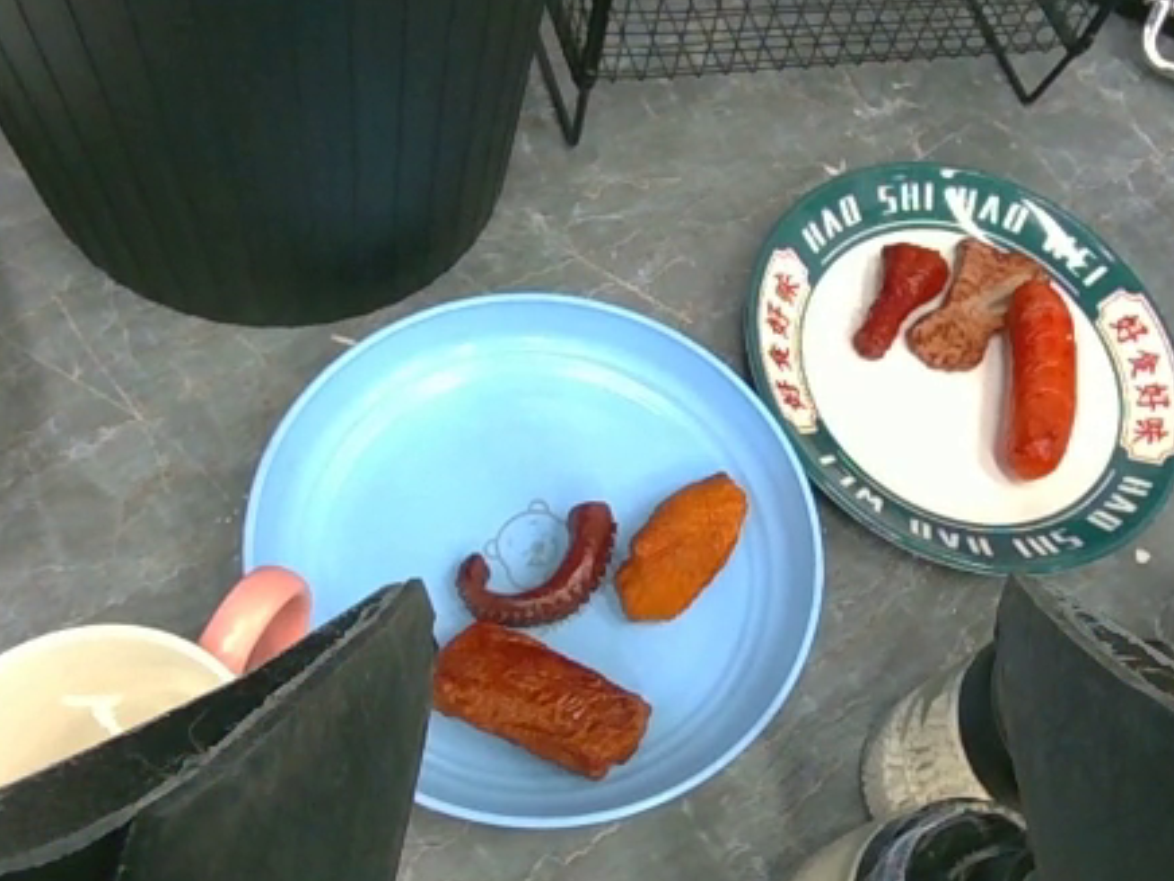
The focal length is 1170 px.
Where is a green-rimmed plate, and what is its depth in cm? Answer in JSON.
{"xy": [892, 424], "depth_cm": 48.7}
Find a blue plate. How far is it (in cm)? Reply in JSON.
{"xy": [518, 405], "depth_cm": 44.7}
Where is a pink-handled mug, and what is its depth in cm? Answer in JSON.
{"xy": [90, 680], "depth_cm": 29.3}
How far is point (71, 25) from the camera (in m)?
0.303
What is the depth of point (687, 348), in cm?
45.1
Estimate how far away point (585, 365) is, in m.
0.456
